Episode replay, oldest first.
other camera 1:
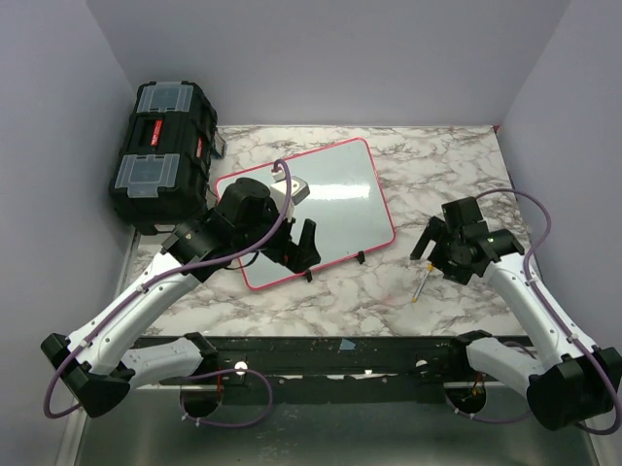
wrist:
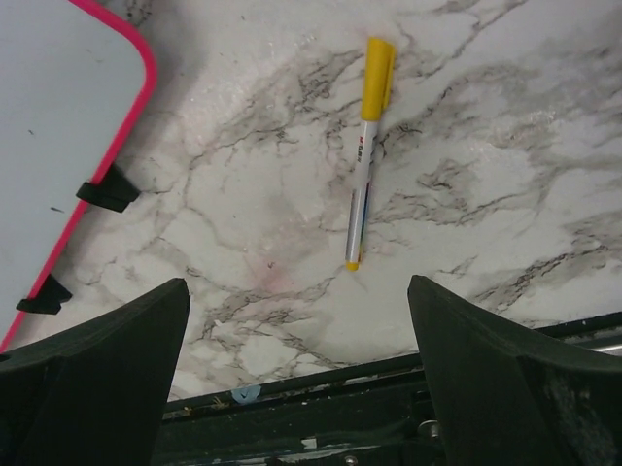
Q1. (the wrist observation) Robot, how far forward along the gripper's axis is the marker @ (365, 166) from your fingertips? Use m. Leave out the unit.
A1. 0.096

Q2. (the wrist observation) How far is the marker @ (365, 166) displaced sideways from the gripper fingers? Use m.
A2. right 0.037

